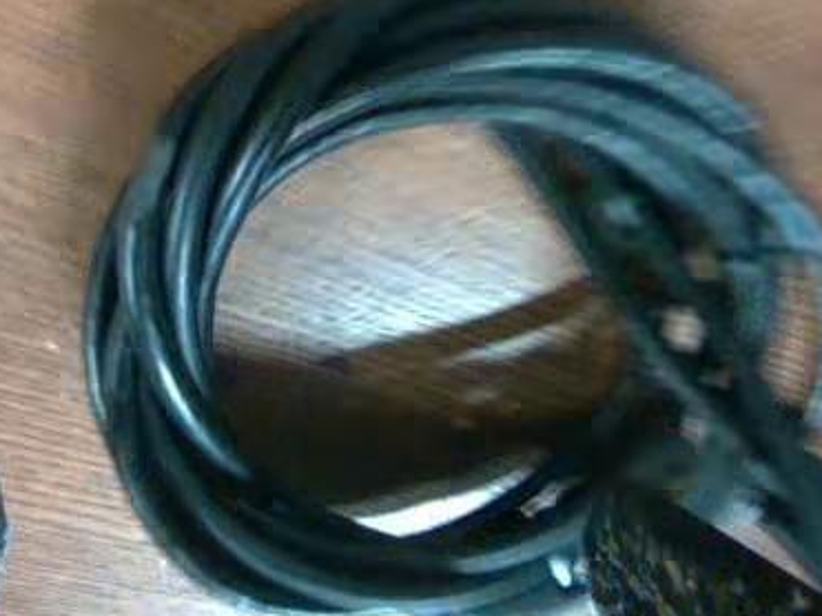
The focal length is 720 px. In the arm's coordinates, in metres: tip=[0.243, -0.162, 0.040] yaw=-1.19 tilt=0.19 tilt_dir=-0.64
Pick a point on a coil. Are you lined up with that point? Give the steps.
Coil: at (142, 295)
Spot straight below the gripper: (262, 332)
Gap right in the image ≈ -0.020 m
Gap up in the image ≈ 0.020 m
Image right, in the arm's axes = (cos(yaw), sin(yaw)) = (cos(-1.19), sin(-1.19)) = (0.372, -0.928)
Image up, in the arm's axes = (-sin(yaw), cos(yaw)) = (0.928, 0.372)
Move = gap right × image right + gap up × image up = -0.020 × (0.372, -0.928) + 0.020 × (0.928, 0.372) = (0.011, 0.026) m
Goal = tip + move = (0.243, -0.162) + (0.011, 0.026) = (0.254, -0.136) m
Length of the move = √(0.011² + 0.026²) = 0.028 m
Lined up (within 0.02 m)? 0.028 ≥ 0.02, so no
